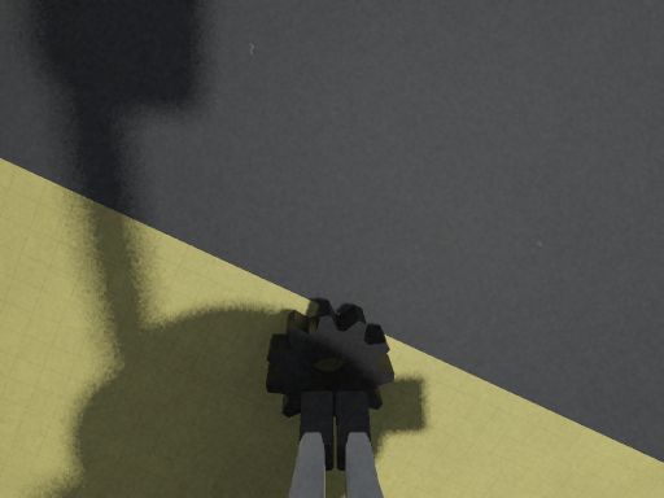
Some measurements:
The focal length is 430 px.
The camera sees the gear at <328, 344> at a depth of 12.7cm.
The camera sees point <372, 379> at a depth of 13.1cm.
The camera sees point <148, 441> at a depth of 14.7cm.
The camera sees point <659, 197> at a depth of 13.2cm.
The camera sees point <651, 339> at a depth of 14.6cm.
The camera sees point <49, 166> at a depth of 12.0cm.
